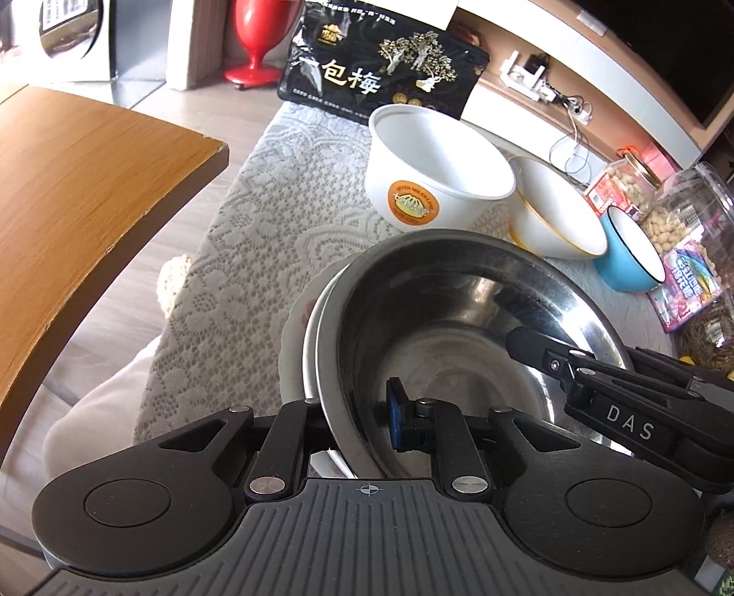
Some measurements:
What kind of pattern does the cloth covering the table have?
The cloth has a lacy pattern.

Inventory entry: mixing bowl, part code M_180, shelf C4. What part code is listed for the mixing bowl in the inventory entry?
The listed part code is M_180.

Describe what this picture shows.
A black gripper reaches over a large metal bowl on a cloth-covered table, with smaller bowls, a black food packet and jars behind it.

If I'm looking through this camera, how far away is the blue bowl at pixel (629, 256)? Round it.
That's 34cm.

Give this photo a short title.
Gripper at a metal bowl

